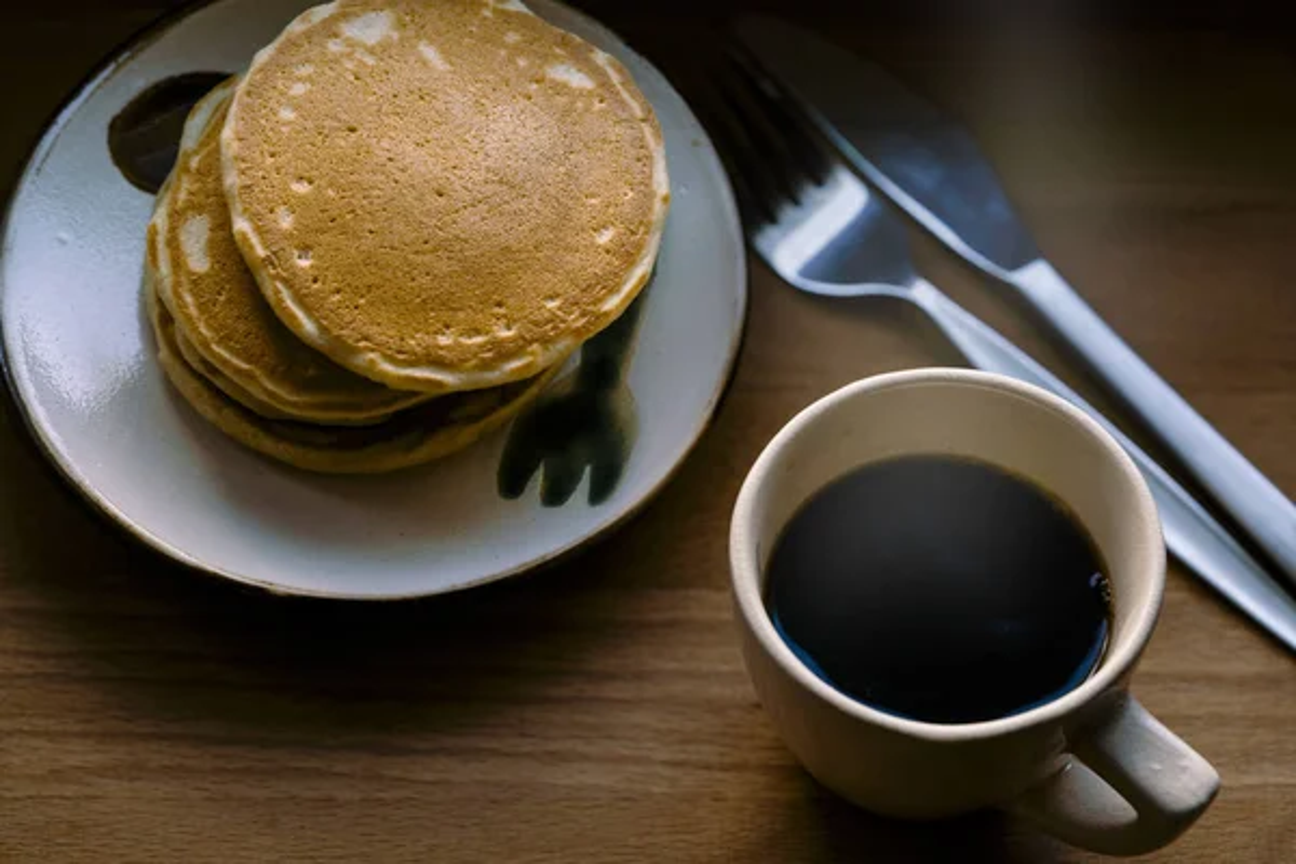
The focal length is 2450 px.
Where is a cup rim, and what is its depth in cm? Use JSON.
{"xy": [916, 726], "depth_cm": 45.1}
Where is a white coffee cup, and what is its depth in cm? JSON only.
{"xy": [1011, 754], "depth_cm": 45.9}
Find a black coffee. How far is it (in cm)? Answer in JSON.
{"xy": [940, 590], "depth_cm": 49.3}
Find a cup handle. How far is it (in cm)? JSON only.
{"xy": [1122, 785], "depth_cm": 46.2}
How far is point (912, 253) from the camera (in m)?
0.627
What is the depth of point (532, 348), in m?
0.562
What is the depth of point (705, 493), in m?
0.588
